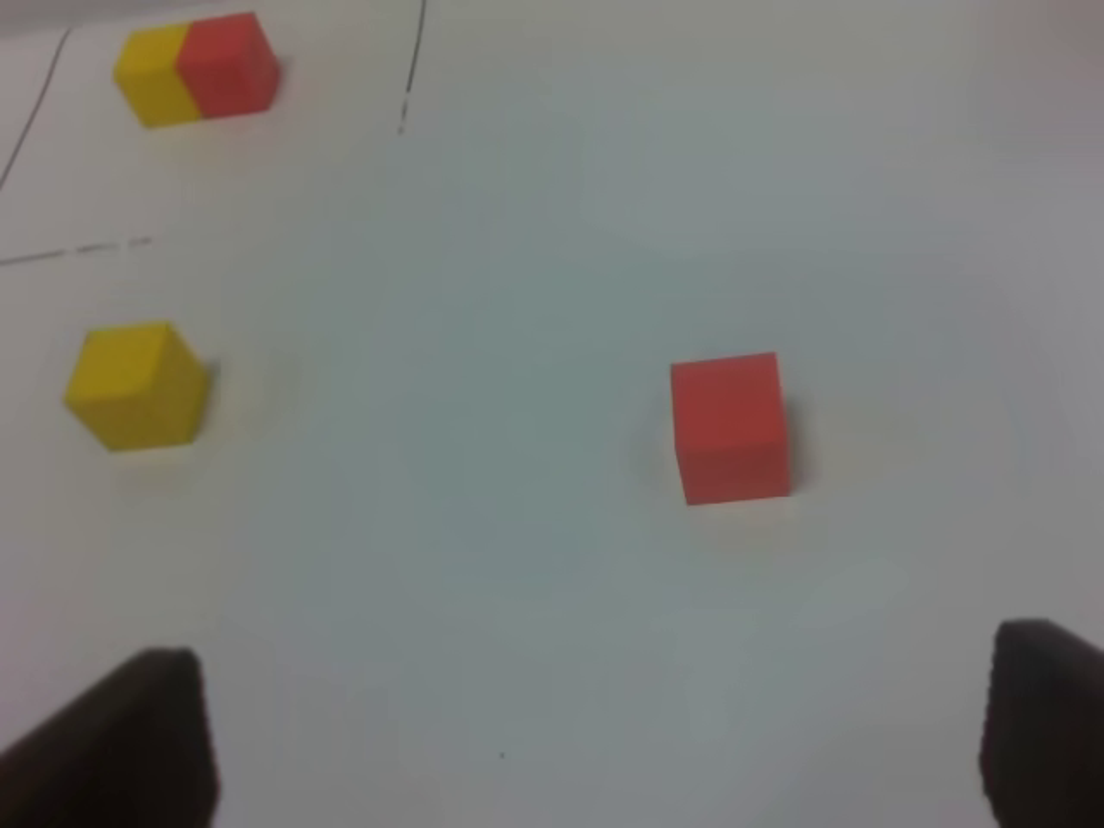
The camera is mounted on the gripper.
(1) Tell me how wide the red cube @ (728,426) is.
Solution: About 36 millimetres.
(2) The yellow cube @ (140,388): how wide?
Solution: About 57 millimetres across.
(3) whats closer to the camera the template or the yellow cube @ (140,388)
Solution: The yellow cube is nearer the lens.
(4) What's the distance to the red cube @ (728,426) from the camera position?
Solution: Its depth is about 339 millimetres.
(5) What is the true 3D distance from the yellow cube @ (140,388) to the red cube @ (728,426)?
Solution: Just about 220 millimetres.
